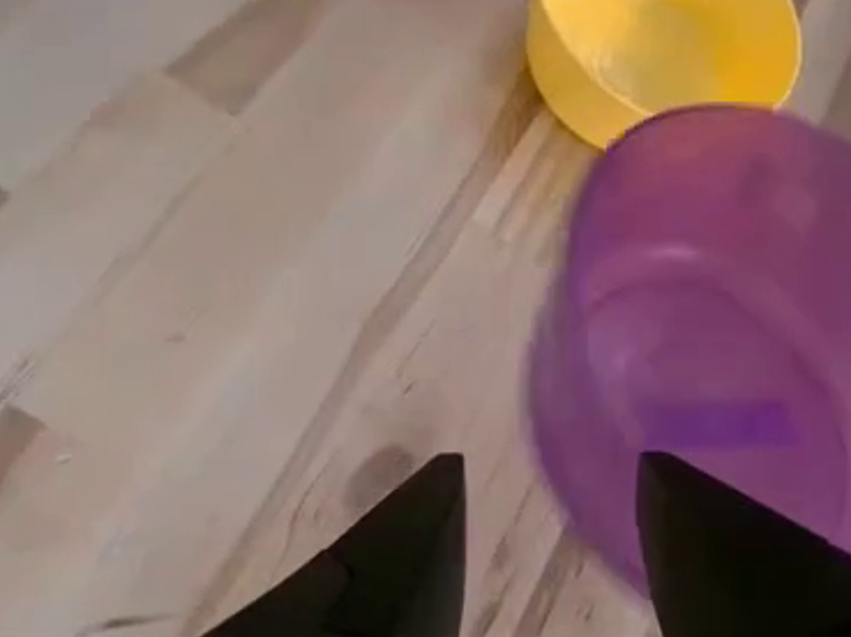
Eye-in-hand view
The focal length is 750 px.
the yellow bowl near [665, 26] lateral side relative to the gripper = right
the yellow bowl offset from the jaw tips along pointing direction (m) = 0.293
the yellow bowl vertical alignment error from the gripper's centerline, hand camera (m) = up: 0.078
